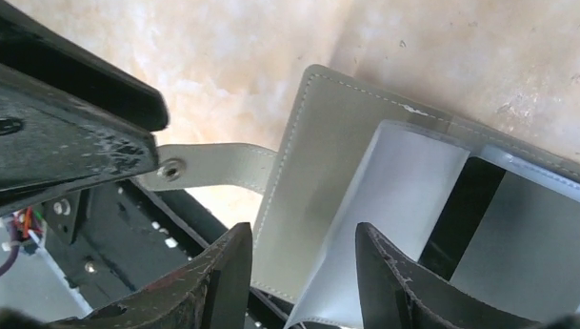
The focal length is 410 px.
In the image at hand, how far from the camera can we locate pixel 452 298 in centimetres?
7.8

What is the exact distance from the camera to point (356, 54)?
0.603ft

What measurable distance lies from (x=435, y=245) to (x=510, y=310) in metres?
0.03

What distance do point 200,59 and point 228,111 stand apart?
37 mm

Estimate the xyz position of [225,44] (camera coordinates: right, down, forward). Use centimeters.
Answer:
(-3.5, -6.6, 23.2)

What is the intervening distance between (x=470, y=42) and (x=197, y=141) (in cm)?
16.3

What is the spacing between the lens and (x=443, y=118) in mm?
151

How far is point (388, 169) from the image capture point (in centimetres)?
14.3

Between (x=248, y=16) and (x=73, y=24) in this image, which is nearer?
(x=248, y=16)

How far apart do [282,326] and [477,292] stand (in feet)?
0.40

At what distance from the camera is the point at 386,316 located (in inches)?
3.46

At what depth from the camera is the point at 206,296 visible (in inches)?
3.29

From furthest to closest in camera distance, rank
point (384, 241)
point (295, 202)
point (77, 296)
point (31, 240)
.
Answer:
point (31, 240)
point (77, 296)
point (295, 202)
point (384, 241)

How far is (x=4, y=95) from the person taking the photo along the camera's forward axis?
10.4 cm

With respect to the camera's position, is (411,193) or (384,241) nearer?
(384,241)

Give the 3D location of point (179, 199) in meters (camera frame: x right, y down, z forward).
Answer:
(-0.072, 0.023, 0.276)

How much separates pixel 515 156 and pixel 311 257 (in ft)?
0.29

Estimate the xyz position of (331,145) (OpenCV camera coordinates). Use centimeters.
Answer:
(1.7, -0.7, 16.2)

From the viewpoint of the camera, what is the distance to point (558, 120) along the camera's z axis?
13.9cm

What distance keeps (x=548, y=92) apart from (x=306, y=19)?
11.0cm

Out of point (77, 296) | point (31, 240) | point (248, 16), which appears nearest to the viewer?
point (248, 16)

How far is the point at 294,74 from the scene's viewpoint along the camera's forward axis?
0.674 ft

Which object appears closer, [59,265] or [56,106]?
[56,106]
